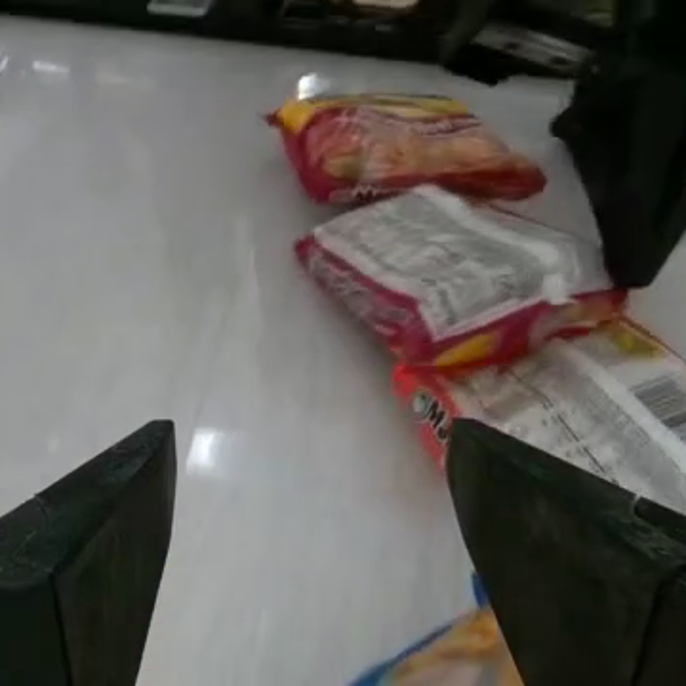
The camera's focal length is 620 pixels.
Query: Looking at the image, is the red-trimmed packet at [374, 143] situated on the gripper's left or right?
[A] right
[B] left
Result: A
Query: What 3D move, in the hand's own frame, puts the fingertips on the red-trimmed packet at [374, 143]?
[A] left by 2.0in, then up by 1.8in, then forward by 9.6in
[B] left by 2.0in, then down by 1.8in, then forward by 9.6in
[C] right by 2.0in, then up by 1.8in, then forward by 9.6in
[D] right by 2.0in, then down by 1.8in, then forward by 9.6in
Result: C
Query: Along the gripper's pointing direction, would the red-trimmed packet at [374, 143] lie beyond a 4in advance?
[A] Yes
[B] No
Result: A
